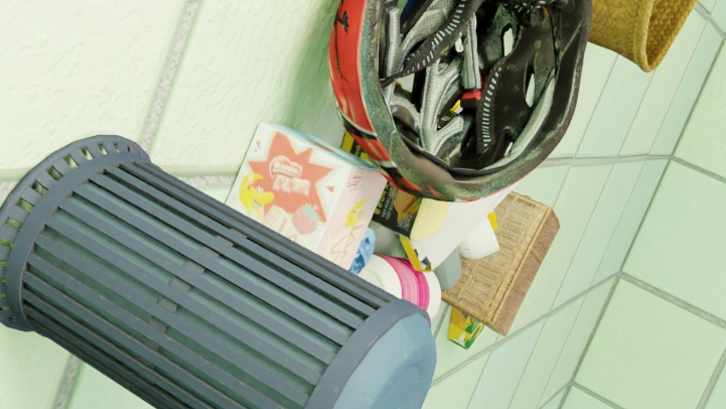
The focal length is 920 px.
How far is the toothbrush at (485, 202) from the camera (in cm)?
111.9
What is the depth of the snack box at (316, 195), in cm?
76.2
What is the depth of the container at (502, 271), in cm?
132.4
